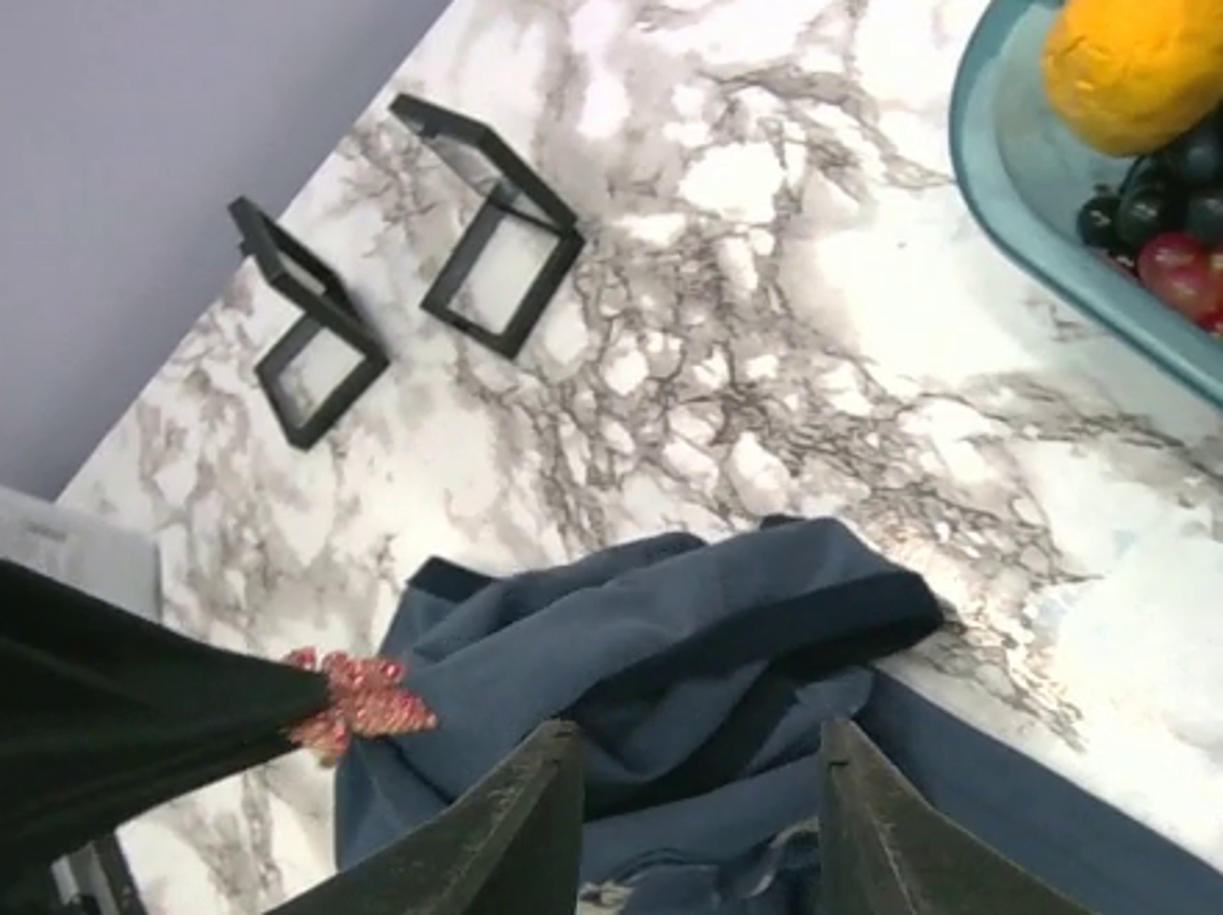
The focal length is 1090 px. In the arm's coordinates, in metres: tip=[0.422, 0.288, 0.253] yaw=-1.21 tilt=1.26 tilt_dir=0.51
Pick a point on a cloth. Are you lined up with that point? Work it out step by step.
Cloth: at (700, 661)
Spot straight below the gripper: (1042, 893)
Error right in the picture: about -0.080 m
Error up in the picture: about 0.066 m
Picture right, in the arm's axes = (cos(yaw), sin(yaw)) = (cos(-1.21), sin(-1.21)) = (0.353, -0.936)
Picture up, in the arm's axes = (-sin(yaw), cos(yaw)) = (0.936, 0.353)
Move = error right * picture right + error up * picture up = -0.080 * (0.353, -0.936) + 0.066 * (0.936, 0.353) = (0.034, 0.098) m
Goal = tip + move = (0.422, 0.288) + (0.034, 0.098) = (0.456, 0.386) m
Distance to move = sqrt(0.034^2 + 0.098^2) = 0.104 m
Lined up (within 0.02 m)? 0.104 >= 0.02, so no
